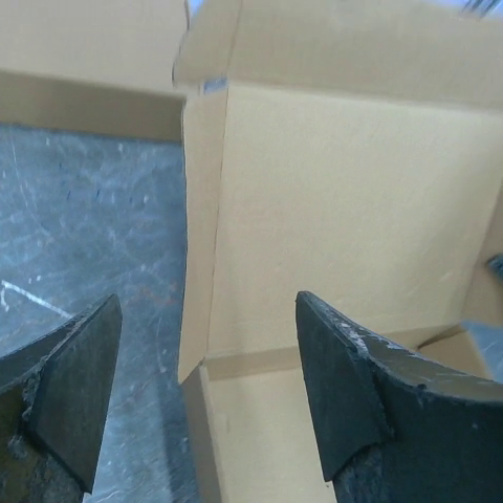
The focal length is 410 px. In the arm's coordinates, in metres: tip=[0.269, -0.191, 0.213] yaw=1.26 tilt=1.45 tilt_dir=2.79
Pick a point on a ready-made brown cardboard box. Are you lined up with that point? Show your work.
Ready-made brown cardboard box: at (363, 157)
Spot straight below the gripper: (124, 410)
Offset right in the picture ≈ 0.124 m
Offset up in the picture ≈ 0.140 m
Picture right, in the arm's axes = (cos(yaw), sin(yaw)) = (cos(1.26), sin(1.26)) = (0.306, 0.952)
Picture up, in the arm's axes = (-sin(yaw), cos(yaw)) = (-0.952, 0.306)
Move = offset right × picture right + offset up × picture up = 0.124 × (0.306, 0.952) + 0.140 × (-0.952, 0.306) = (-0.095, 0.161) m
New position = tip + move = (0.269, -0.191) + (-0.095, 0.161) = (0.174, -0.030) m
Length of the move = √((-0.095)² + 0.161²) = 0.187 m
Lined up (within 0.02 m)? 0.187 ≥ 0.02, so no
